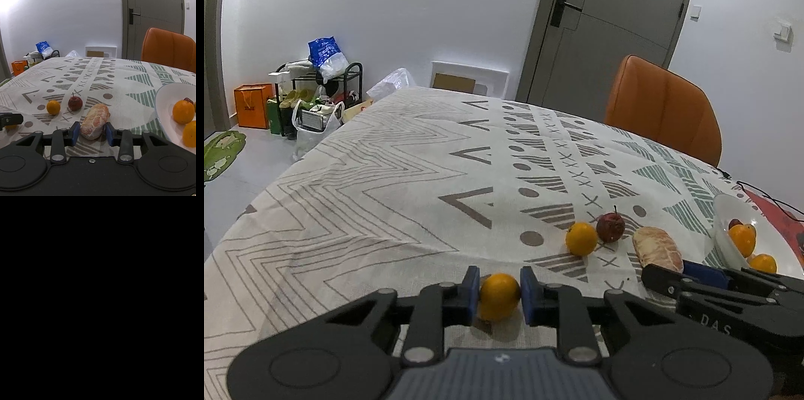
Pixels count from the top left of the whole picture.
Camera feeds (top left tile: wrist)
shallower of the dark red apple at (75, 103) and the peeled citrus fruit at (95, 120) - the peeled citrus fruit
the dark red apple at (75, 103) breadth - 2.6 centimeters
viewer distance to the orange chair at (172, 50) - 55.7 centimeters
